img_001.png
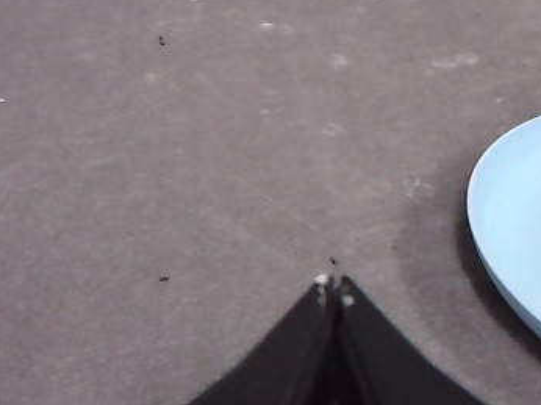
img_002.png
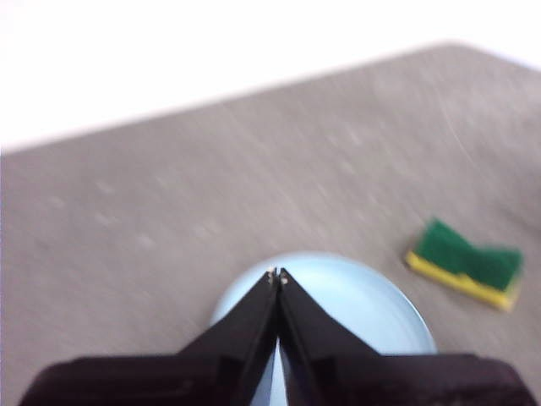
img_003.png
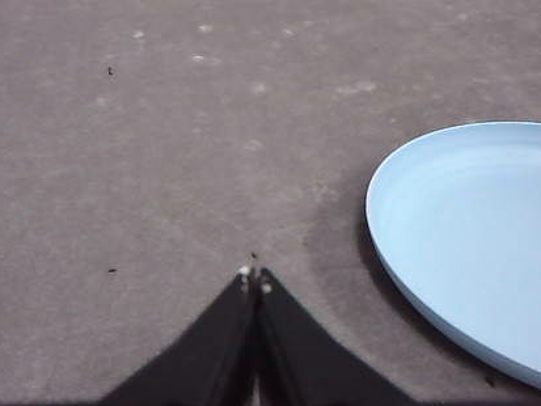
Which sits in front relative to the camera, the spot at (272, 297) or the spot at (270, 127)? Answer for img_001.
Closer: the spot at (272, 297)

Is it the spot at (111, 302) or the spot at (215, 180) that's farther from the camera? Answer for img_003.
It's the spot at (215, 180).

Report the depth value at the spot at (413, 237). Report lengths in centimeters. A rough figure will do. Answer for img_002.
Around 49 centimeters.

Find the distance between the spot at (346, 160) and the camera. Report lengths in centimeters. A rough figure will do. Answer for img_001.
The depth is 37 centimeters.

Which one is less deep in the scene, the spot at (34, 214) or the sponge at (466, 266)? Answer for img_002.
The sponge at (466, 266).

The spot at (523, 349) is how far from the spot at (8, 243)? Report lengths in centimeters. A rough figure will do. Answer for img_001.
Straight line: 23 centimeters.

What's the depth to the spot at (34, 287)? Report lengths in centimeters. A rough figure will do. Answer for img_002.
It's roughly 43 centimeters from the lens.

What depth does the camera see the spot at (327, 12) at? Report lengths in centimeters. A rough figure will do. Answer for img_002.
Its depth is about 83 centimeters.

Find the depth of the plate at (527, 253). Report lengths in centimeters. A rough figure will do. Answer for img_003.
The camera is 31 centimeters from the plate at (527, 253).

